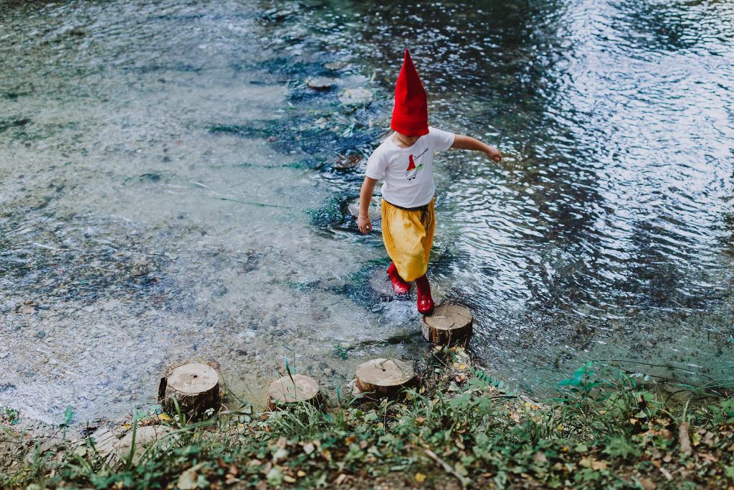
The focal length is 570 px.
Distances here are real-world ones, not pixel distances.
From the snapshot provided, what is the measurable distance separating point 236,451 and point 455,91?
5.13 metres

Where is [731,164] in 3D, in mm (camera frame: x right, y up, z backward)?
(3251, 716, -5086)

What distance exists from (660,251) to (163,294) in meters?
3.57

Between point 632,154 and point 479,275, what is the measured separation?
236cm

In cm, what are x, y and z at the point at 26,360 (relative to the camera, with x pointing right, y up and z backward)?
(-201, -68, -337)

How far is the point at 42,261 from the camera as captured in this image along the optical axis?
4145 millimetres

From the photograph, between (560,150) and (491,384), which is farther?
(560,150)

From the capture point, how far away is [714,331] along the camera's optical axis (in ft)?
11.5

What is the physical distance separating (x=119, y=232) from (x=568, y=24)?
698 centimetres

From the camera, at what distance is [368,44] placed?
26.2 ft

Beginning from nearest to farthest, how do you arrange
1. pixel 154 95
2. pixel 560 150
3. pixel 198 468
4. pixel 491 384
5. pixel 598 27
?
pixel 198 468 < pixel 491 384 < pixel 560 150 < pixel 154 95 < pixel 598 27

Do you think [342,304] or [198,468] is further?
[342,304]

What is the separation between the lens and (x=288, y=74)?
7.19 m

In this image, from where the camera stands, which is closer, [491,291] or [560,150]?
[491,291]

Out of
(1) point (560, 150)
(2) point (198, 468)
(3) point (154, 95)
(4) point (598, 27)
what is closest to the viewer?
(2) point (198, 468)

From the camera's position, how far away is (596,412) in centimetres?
284

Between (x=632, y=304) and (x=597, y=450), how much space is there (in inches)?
56.7

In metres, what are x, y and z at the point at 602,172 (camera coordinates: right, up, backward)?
(2.12, 0.65, -5.13)

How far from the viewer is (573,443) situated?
2.65 m

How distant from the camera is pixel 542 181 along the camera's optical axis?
5047 millimetres

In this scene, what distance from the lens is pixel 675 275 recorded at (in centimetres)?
396

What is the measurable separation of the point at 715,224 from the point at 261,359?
141 inches

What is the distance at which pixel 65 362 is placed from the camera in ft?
11.0
